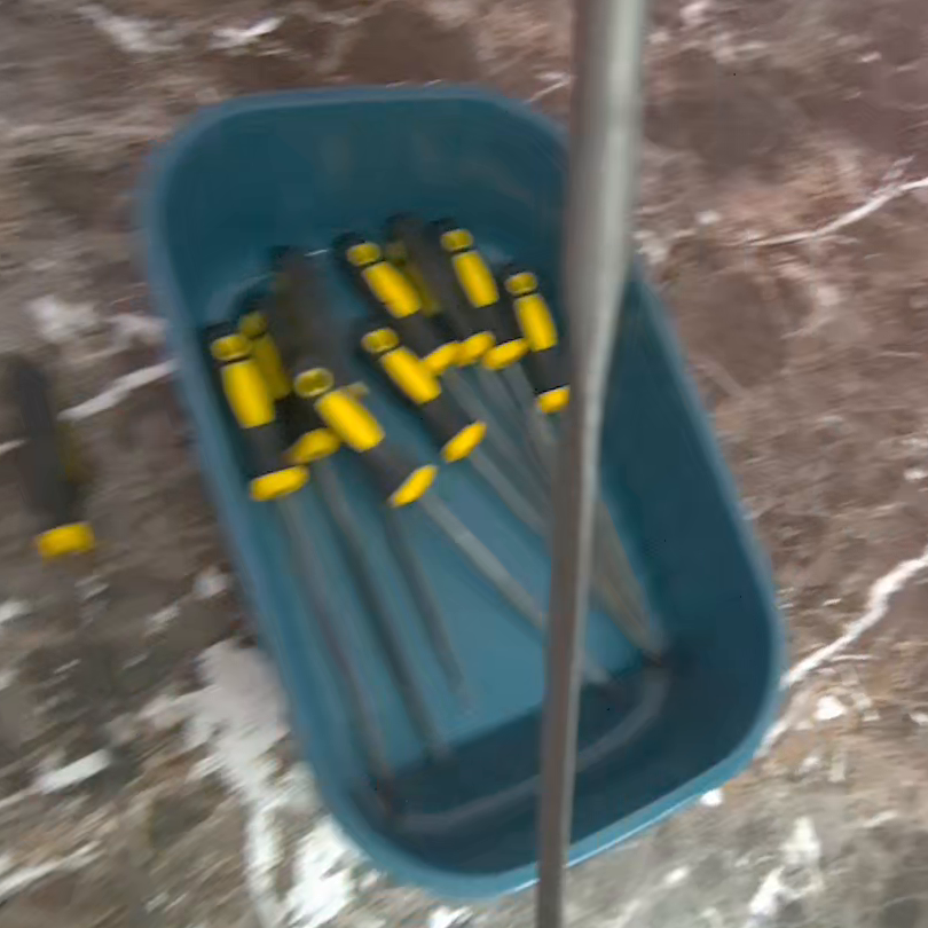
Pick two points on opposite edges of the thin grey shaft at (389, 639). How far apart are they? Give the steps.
True size: about 11.0 cm
Edge pixels: (323, 466), (436, 762)
Size in the image = sqrt((436 - 323)^2 + (762 - 466)^2) = 317 px
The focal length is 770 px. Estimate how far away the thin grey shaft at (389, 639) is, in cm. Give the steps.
Distance = focal length * true size / size in the image = 770 * 11.0 / 317 = 26.7 cm
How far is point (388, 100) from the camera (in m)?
0.268
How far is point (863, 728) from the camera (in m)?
0.350
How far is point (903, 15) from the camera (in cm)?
51.6
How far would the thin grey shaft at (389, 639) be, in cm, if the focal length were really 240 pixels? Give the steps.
Distance = focal length * true size / size in the image = 240 * 11.0 / 317 = 8.3 cm
